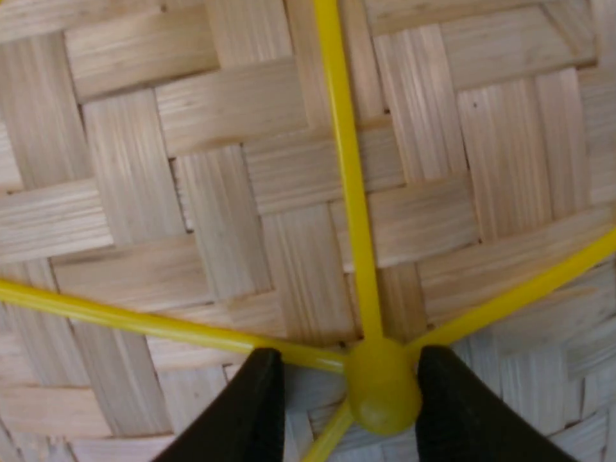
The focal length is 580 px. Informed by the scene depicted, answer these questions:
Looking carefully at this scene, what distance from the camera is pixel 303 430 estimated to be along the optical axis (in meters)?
0.13

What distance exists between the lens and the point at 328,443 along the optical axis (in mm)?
129

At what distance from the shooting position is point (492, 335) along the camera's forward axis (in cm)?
12.7

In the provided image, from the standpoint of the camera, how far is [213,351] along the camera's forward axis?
0.403 feet

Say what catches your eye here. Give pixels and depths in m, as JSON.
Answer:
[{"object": "lid", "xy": [162, 192], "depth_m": 0.113}]

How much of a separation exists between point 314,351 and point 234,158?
44 mm

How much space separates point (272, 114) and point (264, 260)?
2.9 cm

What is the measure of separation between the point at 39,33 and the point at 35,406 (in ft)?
0.25

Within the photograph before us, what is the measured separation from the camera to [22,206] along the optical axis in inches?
4.46

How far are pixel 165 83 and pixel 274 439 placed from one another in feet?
0.22

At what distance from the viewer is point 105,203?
113mm

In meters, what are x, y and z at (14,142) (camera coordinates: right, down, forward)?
(-0.054, -0.016, 0.110)

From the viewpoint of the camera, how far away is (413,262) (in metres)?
0.12

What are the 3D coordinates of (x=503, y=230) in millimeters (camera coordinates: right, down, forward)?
(41, 0, 120)

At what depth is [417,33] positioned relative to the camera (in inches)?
4.31
